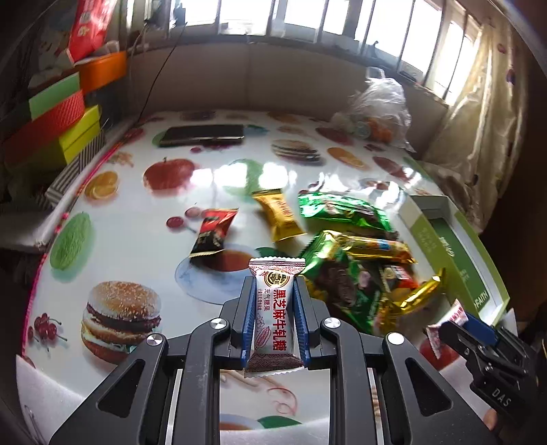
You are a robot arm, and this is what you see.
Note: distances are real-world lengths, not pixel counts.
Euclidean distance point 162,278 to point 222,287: 59 mm
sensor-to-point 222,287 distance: 182 mm
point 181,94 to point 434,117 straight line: 867 mm
